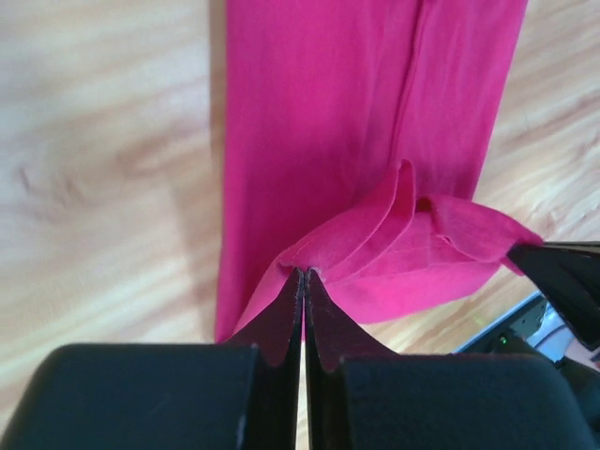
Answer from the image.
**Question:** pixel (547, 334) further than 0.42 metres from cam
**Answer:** yep

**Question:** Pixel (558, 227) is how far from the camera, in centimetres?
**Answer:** 45.3 centimetres

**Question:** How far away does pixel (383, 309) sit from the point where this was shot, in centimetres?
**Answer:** 27.2 centimetres

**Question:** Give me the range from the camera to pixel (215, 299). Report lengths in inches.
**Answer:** 9.5 inches

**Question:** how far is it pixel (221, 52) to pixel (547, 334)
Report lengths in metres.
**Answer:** 0.601 metres

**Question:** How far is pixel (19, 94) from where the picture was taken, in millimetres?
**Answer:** 149 millimetres

